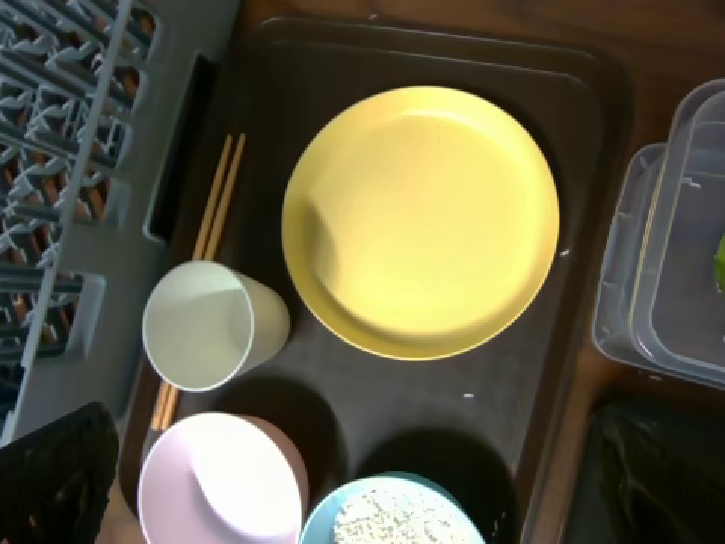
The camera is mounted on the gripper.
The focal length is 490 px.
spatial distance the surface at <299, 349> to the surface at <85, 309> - 154 millimeters.
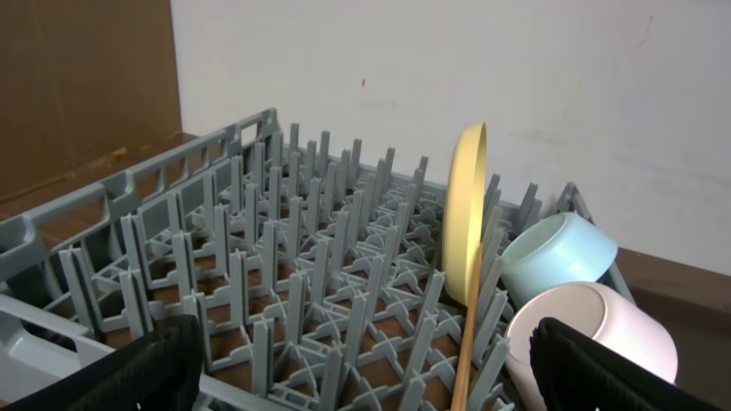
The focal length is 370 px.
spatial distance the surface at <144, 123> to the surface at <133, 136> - 31 millimeters.
